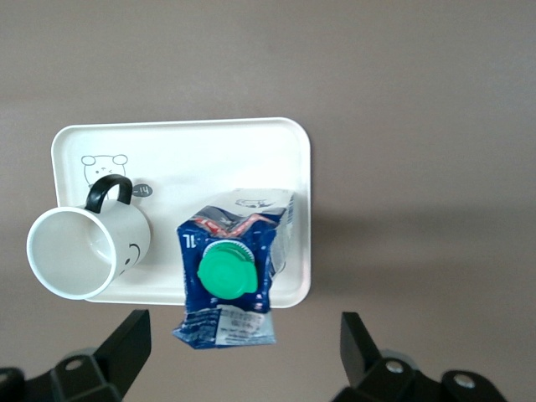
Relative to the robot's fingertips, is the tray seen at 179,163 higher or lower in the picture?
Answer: higher
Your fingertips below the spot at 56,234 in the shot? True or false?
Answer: true
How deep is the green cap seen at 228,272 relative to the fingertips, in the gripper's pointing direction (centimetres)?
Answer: 1.5 centimetres
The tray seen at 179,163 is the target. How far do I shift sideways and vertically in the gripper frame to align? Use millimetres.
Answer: 94 millimetres to the left, then 79 millimetres up
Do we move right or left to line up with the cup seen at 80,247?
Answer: left
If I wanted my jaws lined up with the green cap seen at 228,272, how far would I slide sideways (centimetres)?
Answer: 1.2 centimetres to the left
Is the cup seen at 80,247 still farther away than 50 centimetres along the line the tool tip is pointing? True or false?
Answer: false
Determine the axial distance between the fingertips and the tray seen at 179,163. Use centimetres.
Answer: 23.0 centimetres
